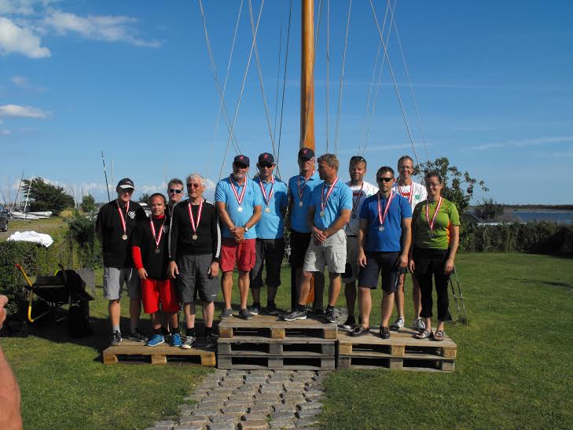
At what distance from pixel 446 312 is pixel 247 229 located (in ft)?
7.86

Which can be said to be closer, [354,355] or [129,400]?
[129,400]

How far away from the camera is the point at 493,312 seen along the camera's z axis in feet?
27.3

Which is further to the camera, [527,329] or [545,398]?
[527,329]

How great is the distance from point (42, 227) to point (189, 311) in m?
17.9

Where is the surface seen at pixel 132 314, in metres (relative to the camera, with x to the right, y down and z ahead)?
(-1.81, 1.17, 5.96)

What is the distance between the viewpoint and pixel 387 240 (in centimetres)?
548

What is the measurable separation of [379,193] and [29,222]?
28.9 m

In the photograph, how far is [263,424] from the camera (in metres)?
3.95

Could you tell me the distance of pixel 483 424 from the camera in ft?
13.0

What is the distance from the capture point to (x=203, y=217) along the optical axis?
5.59 m

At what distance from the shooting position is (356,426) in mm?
3922

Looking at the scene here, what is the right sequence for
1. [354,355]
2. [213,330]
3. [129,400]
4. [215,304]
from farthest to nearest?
1. [215,304]
2. [213,330]
3. [354,355]
4. [129,400]

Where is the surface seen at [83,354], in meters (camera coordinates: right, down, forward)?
(-2.33, 1.60, 5.83)

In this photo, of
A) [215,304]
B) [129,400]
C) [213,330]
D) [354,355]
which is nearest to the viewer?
[129,400]

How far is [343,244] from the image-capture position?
565 centimetres

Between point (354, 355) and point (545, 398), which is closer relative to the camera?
point (545, 398)

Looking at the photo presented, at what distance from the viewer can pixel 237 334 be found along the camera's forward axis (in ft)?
18.9

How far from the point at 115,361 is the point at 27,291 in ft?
10.5

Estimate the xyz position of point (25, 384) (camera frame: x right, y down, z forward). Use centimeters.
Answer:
(-250, 162, 487)

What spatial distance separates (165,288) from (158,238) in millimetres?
558

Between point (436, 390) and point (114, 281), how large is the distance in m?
3.64

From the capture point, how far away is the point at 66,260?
497 inches
